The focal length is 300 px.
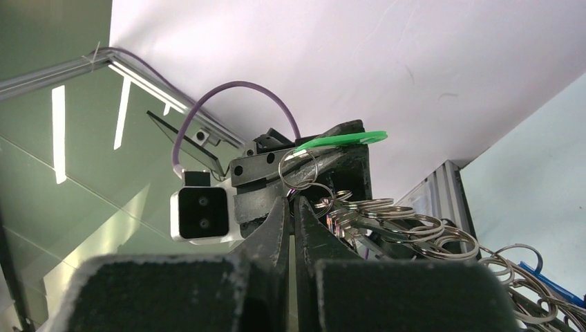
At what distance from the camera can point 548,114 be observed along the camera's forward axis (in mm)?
510

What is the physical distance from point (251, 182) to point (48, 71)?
2.371 ft

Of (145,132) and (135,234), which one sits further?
(135,234)

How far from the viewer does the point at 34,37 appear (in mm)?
1375

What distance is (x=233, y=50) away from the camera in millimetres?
736

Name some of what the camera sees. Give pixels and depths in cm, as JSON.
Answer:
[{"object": "green tag", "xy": [345, 140], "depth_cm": 14.3}]

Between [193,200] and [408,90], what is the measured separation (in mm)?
579

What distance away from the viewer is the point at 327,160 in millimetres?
156

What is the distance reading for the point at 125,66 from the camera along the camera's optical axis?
0.817m

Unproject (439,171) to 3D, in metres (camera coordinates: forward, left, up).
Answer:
(0.726, -0.354, -0.009)

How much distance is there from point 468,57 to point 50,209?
8.586 feet

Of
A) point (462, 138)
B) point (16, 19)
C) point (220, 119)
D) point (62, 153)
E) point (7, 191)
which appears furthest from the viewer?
point (7, 191)

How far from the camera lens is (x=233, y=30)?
70.8cm

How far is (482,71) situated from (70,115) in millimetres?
1874

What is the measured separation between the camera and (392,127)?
2.373ft

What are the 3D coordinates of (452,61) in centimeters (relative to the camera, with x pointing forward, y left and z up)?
(60.5, -32.2, 21.8)

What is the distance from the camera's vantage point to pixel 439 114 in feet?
2.204

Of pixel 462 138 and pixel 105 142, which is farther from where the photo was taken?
pixel 105 142
